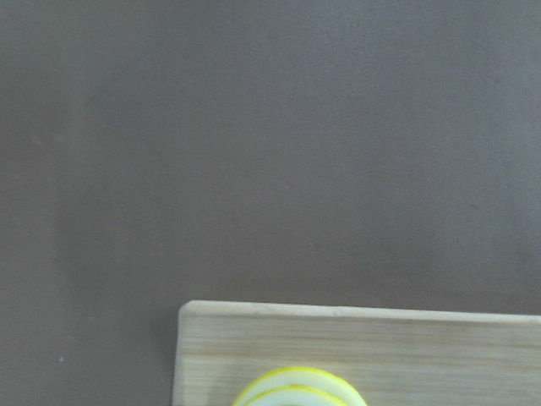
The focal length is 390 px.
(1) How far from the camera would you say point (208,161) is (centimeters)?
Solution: 19.0 cm
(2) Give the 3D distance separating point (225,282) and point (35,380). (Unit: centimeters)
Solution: 9.7 cm
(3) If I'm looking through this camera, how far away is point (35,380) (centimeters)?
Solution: 17.8 cm
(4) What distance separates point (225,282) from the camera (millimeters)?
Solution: 182 mm
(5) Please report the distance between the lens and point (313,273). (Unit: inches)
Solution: 7.2 in
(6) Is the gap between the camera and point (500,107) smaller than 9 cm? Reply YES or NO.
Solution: NO
